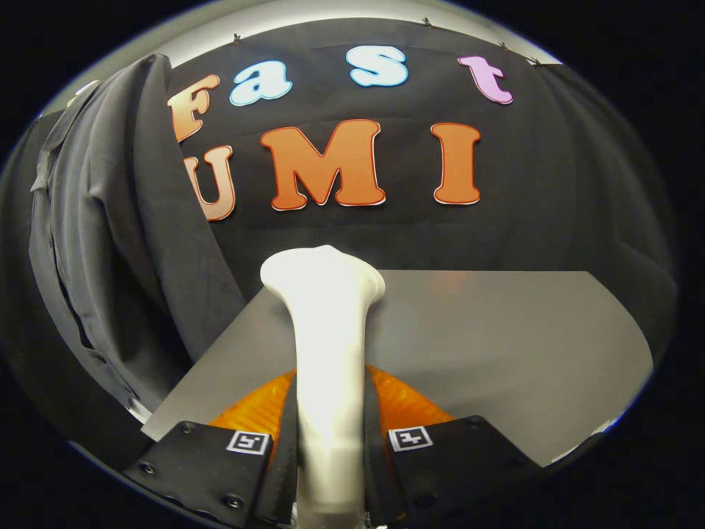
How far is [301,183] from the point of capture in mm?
699

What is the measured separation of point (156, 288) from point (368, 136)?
69.3 centimetres

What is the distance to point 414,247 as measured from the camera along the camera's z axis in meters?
0.797

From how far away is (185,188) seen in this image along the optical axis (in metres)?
0.185

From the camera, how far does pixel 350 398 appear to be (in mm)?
100

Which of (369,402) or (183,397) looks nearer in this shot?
(369,402)

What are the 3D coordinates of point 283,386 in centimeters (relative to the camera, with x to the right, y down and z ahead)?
(-3.6, 7.5, 10.9)

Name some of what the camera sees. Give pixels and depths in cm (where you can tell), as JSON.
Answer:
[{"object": "dark grey shirt", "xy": [104, 242]}, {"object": "black cloth wall", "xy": [552, 213]}, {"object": "white garment steamer", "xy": [326, 323]}, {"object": "grey table", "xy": [501, 345], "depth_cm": 22.0}]

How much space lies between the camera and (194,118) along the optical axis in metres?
0.573

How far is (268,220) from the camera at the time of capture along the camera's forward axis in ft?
2.466

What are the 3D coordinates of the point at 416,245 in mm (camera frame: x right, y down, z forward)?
(215, -76, 791)

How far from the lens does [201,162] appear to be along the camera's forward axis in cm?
65.4

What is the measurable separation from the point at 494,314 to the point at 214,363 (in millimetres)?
342

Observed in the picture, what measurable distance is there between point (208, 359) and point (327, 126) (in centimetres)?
72.9

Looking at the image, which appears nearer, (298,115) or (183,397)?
(183,397)

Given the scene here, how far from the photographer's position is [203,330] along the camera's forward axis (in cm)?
21.2

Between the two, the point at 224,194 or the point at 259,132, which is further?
the point at 224,194

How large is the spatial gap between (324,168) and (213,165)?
1.289 ft
